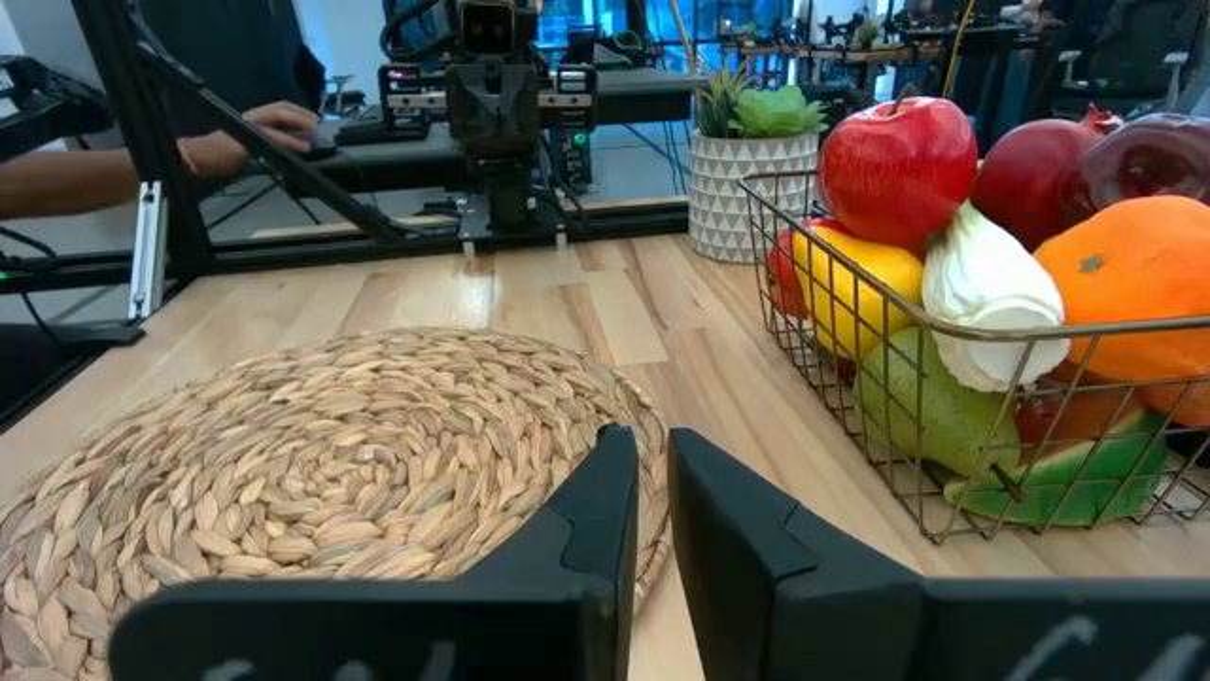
[INFO] width of the red apple at <900, 157> in scene (millimeters): 80
[INFO] the basket at <1078, 460> vs the red apple at <900, 157> nearer camera: basket
[INFO] the green pear at <959, 413> depth from viewpoint (millimeters): 285
[INFO] estimated 3D distance, the green pear at <959, 413> to the red apple at <900, 157> (millimeters): 138
